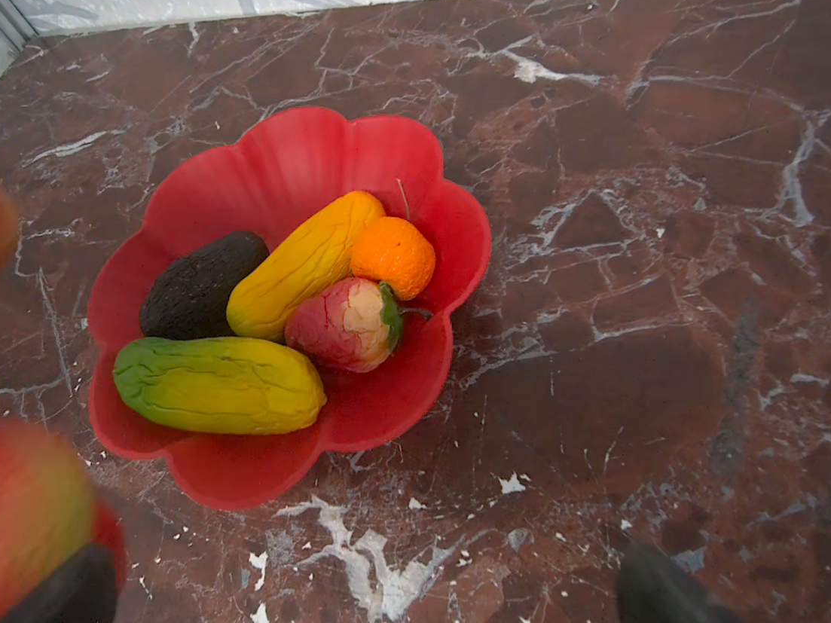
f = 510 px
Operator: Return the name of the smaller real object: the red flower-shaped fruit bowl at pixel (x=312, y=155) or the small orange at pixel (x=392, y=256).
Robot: The small orange.
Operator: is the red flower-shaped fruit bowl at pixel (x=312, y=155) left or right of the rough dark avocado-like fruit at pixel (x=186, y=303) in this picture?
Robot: Right.
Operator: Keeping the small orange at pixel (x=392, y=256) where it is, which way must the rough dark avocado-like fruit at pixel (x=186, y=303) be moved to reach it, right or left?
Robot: Right.
